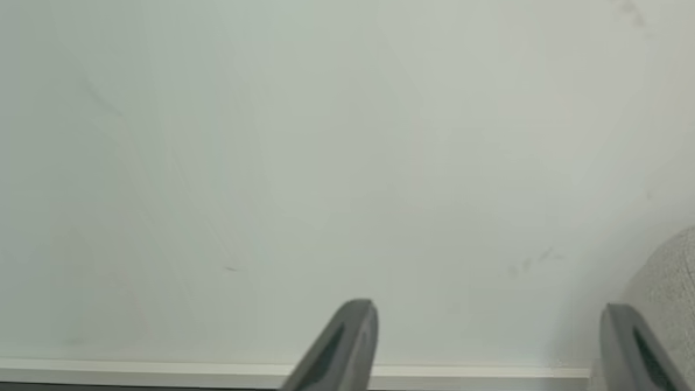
What's the depth of the spot at 569,18 in this frame?

40.8cm.

depth from camera for the spot at 212,36

I'd estimate 48.8cm.

Depth reading at the spot at 275,333?

Somewhere near 61.3cm.

At what distance from the camera does the spot at 166,337 appear?

64.8cm from the camera.

What's the distance to the spot at 314,60 from the camera position?

About 47.4cm.

